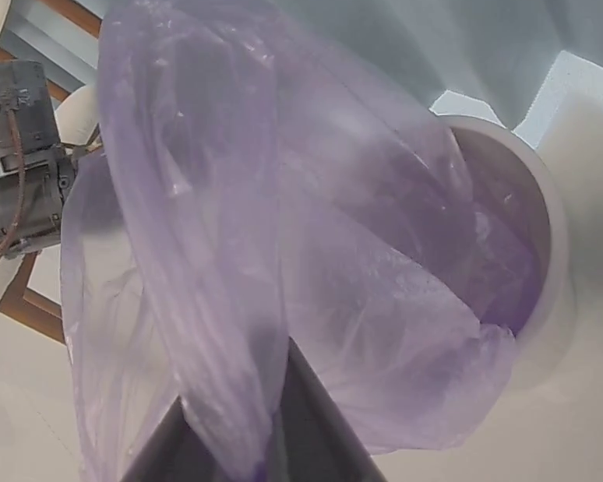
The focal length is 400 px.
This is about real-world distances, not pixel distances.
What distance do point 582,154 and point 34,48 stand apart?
91.5cm

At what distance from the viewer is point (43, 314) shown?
439 millimetres

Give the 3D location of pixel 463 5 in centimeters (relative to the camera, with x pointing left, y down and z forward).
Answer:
(-17.2, -22.9, 35.2)

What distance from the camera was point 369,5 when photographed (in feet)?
1.472

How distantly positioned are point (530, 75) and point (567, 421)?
1.327 ft

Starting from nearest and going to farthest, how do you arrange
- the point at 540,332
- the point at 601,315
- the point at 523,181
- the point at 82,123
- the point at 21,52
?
1. the point at 540,332
2. the point at 523,181
3. the point at 601,315
4. the point at 82,123
5. the point at 21,52

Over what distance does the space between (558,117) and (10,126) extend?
0.607 meters

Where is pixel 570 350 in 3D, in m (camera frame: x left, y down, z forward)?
(-0.281, 0.127, 0.393)

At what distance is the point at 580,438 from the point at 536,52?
0.440 metres

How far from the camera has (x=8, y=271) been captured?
15.17 inches

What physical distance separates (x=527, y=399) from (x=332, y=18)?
49.0 cm

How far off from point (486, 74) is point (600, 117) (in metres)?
0.170

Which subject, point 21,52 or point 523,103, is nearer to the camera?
point 523,103

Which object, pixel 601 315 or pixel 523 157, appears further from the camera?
pixel 601 315

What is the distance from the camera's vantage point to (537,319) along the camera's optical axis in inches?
8.61

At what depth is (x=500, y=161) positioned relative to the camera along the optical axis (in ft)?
0.921

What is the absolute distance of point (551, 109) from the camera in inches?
19.11

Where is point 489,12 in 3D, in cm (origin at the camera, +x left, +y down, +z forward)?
(-21.2, -23.5, 37.2)

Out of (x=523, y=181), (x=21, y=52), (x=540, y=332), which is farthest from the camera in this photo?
(x=21, y=52)

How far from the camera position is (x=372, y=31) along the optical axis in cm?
47.8

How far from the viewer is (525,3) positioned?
15.14 inches

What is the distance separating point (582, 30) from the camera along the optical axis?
0.388 meters
